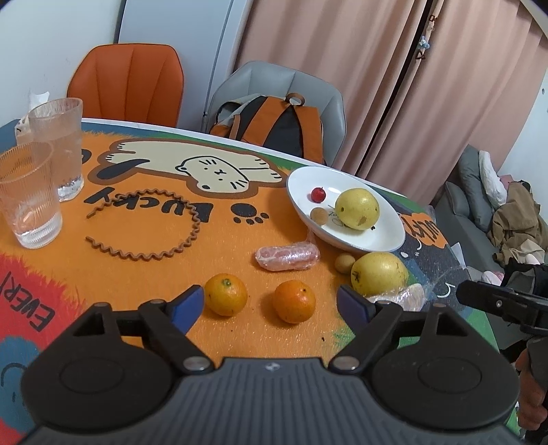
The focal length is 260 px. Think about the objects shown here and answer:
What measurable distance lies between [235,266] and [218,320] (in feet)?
0.232

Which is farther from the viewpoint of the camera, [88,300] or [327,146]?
[327,146]

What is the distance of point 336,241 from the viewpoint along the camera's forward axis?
0.304 meters

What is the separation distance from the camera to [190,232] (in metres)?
0.292

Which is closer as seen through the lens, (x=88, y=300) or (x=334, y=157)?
(x=88, y=300)

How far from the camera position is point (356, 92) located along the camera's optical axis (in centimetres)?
137.1

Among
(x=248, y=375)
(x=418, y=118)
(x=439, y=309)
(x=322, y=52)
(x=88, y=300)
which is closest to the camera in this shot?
(x=248, y=375)

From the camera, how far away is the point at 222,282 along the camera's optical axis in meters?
0.216

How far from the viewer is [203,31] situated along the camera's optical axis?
0.778 metres

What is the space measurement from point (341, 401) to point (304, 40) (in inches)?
62.85

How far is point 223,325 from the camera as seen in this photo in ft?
0.725

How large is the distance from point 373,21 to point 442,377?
5.558ft

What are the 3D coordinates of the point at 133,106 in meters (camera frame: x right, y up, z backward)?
(-0.553, 0.486, -0.832)

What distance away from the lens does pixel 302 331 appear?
0.783 ft

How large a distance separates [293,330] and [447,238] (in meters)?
1.931

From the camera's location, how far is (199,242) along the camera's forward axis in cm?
28.8

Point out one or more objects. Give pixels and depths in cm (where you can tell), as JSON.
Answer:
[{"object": "small red fruit", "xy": [318, 194], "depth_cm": 40.4}, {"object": "orange chair", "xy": [130, 82], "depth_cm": 77.8}, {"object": "backpack", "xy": [274, 120], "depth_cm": 73.8}, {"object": "brown wavy ring", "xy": [151, 226]}, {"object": "loose longan", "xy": [344, 263], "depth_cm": 30.5}, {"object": "white plate", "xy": [298, 192]}]

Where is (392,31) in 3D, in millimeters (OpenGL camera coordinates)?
(724, 1177, -1052)
